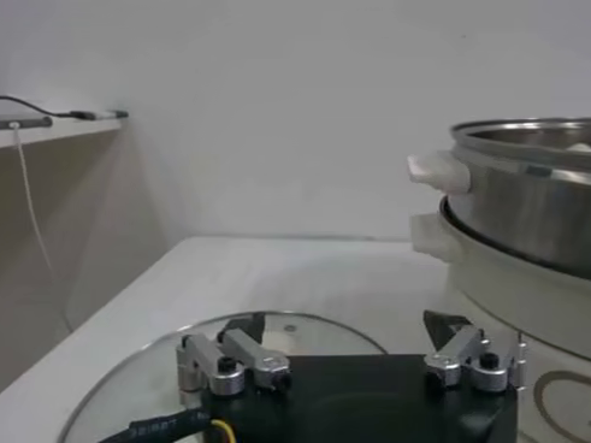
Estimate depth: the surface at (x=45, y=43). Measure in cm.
67.4
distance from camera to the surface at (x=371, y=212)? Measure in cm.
66.3
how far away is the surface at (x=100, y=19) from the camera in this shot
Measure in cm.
64.5
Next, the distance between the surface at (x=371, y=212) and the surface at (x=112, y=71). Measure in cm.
48.4
